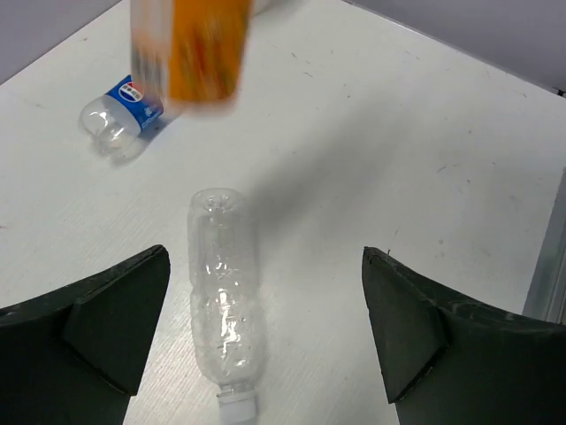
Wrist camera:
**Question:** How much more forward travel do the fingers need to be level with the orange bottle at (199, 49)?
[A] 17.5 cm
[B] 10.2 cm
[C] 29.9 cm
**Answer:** B

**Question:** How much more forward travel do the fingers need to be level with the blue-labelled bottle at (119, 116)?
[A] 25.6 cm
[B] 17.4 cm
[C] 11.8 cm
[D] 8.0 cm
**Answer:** A

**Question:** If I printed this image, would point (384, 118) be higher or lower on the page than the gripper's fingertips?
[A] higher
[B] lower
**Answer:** A

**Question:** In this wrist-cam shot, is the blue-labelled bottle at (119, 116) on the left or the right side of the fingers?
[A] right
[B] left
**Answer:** B

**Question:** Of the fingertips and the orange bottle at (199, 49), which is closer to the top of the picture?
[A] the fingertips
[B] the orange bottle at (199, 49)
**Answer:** B

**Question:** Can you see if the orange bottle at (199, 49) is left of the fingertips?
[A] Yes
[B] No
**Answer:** A

